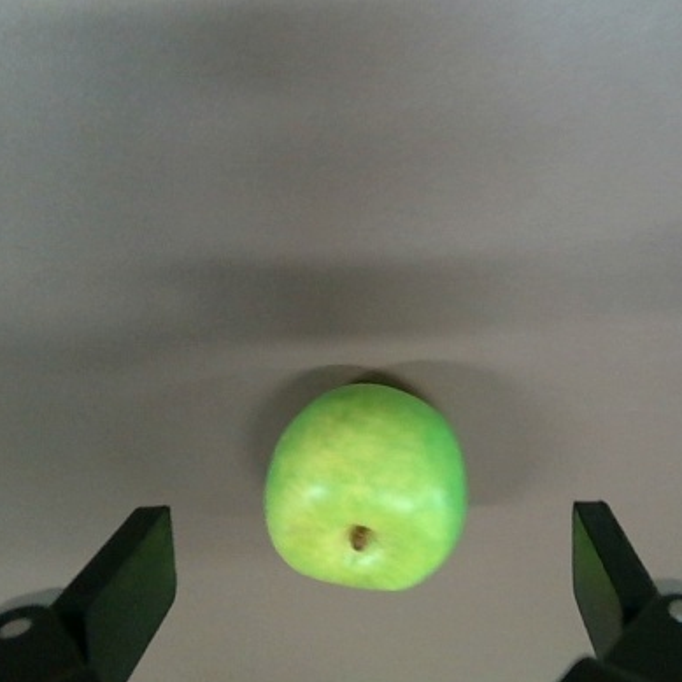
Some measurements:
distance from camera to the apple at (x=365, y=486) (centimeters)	24.7
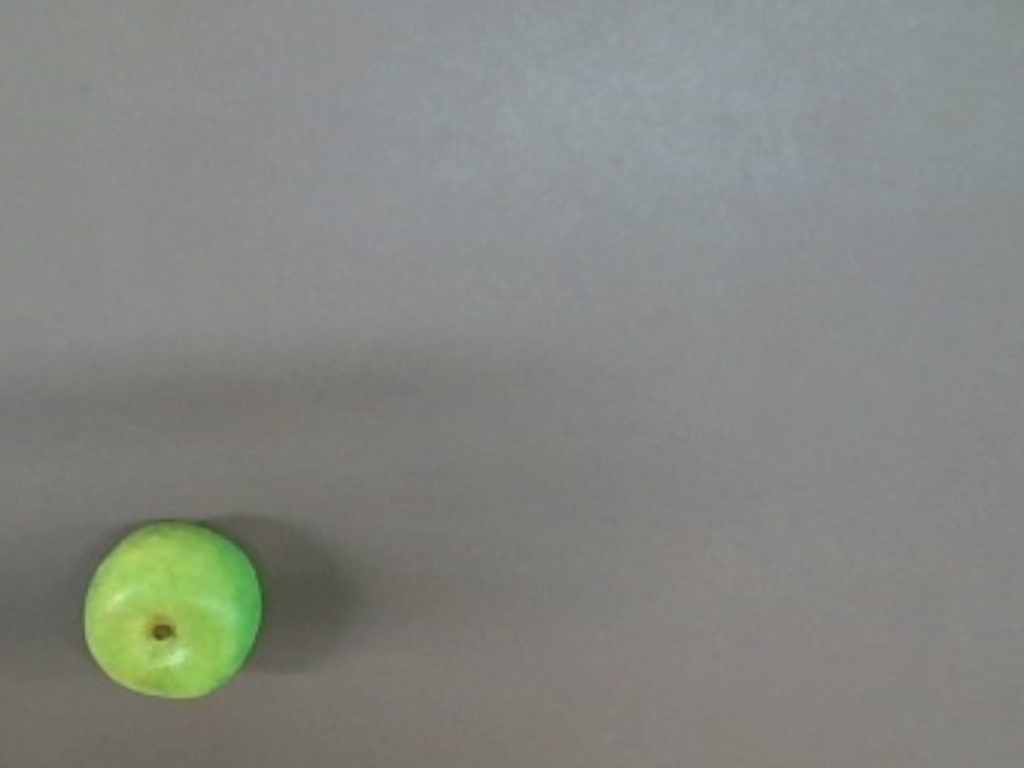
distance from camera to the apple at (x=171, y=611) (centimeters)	52.7
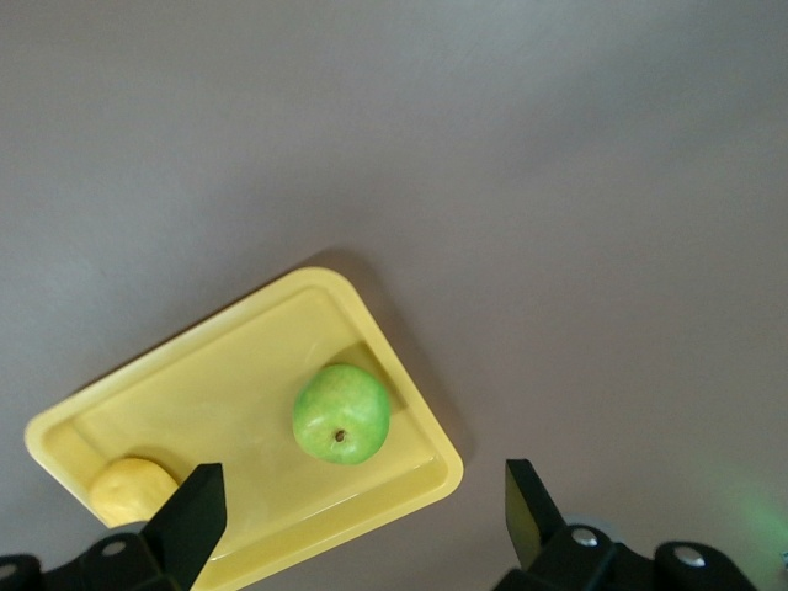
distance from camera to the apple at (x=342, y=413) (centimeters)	37.0
